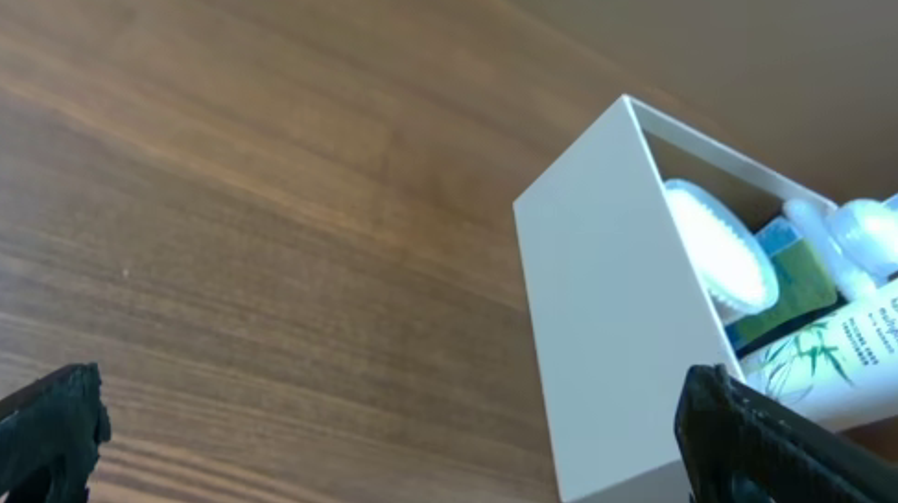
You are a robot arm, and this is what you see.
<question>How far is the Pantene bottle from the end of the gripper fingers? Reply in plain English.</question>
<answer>The Pantene bottle is 298 millimeters away.</answer>
